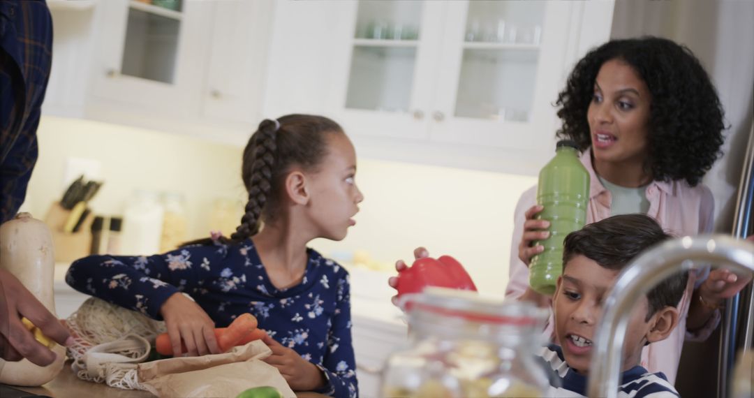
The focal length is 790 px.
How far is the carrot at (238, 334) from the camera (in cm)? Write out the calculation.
Edge pixels: (217, 343), (256, 320)
Physical span: about 6.0 cm
Span in pixels = sqrt((256 - 217)^2 + (343 - 320)^2) = 45 px
Depth = focal length * physical span / span in pixels = 790 * 6.0 / 45 = 105.3 cm
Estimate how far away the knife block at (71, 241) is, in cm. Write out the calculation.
Edge pixels: (57, 201), (57, 263)
Physical span: about 21.1 cm
Span in pixels = 263 - 201 = 62 px
Depth = focal length * physical span / span in pixels = 790 * 21.1 / 62 = 268.9 cm
